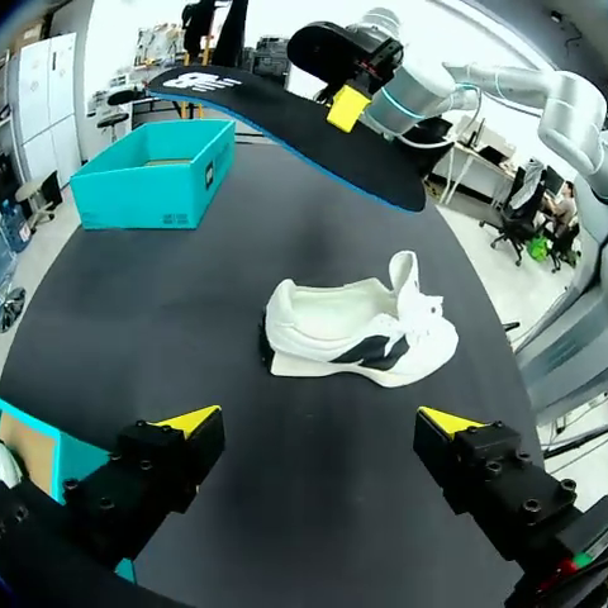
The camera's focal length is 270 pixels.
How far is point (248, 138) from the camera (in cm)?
84.0
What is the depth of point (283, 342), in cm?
29.4
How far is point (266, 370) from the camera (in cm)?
33.4
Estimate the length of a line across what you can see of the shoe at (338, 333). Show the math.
Physical size: about 26.3 cm
Edges: (259, 353), (443, 308)
Size in pixels = sqrt((443 - 259)^2 + (353 - 308)^2) = 189 px
